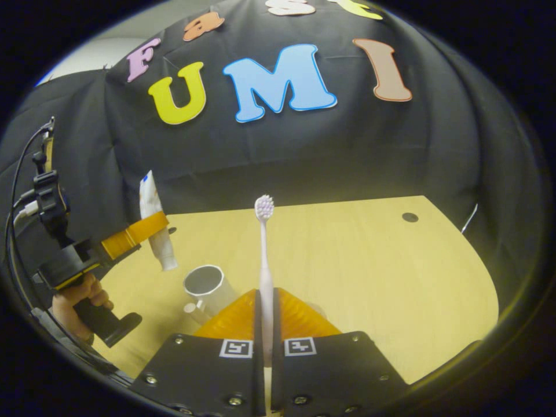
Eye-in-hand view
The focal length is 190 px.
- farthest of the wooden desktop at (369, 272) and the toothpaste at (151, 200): The wooden desktop
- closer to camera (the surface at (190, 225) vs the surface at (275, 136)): The surface at (275, 136)
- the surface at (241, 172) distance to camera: 72 centimetres
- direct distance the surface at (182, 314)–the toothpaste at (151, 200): 27 centimetres
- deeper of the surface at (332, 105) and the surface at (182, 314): The surface at (332, 105)
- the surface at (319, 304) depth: 29 centimetres
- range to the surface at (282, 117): 56 centimetres
